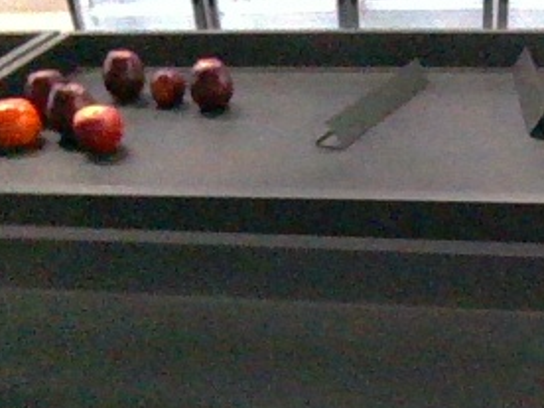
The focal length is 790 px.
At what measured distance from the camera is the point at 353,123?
4.276 feet

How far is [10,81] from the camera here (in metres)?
1.524

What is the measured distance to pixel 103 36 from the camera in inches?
67.05

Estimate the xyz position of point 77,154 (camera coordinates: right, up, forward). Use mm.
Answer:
(-299, 73, 1313)

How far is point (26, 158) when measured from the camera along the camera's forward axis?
4.345 feet

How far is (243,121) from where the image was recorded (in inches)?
54.62

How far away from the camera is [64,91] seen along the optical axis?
4.517ft

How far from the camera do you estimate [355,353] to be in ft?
2.594

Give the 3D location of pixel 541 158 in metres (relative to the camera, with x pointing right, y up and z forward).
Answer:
(0.397, 0.070, 1.139)

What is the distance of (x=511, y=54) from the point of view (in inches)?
60.26

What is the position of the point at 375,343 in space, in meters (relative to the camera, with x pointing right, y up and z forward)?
(0.107, -0.145, 0.802)

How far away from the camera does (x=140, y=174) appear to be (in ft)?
4.007
